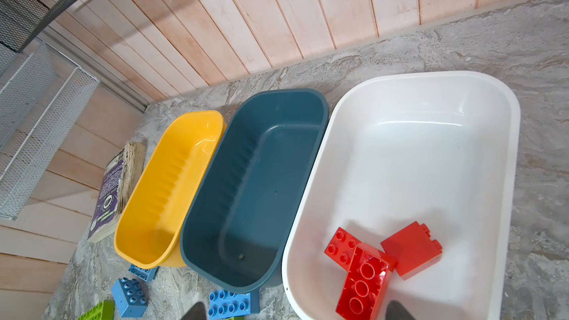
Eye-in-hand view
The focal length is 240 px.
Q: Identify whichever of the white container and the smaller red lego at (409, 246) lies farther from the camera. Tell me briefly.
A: My answer is the white container.
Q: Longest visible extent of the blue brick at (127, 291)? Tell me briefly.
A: It's about 6.5 cm long.
